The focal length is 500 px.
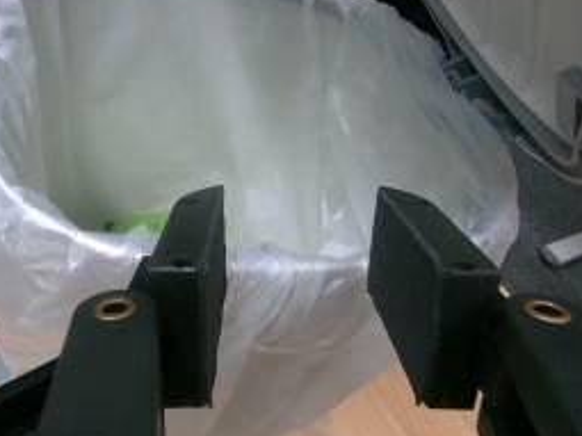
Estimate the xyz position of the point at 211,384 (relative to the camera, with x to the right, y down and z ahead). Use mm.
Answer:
(-13, 27, 81)

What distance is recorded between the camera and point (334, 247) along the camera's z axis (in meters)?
0.284

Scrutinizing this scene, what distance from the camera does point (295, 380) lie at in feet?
0.586

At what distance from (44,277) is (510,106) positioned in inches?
7.03

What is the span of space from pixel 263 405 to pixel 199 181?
196 millimetres

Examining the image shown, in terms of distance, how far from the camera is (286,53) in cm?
28.7

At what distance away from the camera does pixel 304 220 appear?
0.308 metres

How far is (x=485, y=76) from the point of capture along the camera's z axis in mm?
214

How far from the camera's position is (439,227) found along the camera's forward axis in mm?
89

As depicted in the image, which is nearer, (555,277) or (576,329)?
(576,329)

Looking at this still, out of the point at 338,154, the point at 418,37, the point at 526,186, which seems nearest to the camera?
the point at 418,37

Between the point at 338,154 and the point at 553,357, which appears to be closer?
the point at 553,357

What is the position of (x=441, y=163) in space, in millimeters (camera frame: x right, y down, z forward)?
(62, -23, 212)

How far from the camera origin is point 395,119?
244mm

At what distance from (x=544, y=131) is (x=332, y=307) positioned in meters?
0.105

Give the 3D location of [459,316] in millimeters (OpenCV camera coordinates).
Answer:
(25, 15, 77)

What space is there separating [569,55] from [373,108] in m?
0.119

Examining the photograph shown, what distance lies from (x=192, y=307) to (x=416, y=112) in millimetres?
180

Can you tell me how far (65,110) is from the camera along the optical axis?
10.18 inches

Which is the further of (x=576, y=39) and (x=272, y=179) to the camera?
(x=272, y=179)

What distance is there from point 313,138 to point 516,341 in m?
0.239

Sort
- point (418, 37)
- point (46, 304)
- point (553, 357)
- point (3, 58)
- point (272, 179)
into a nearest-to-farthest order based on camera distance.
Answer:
point (553, 357) < point (46, 304) < point (3, 58) < point (418, 37) < point (272, 179)

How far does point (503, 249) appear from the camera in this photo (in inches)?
7.29
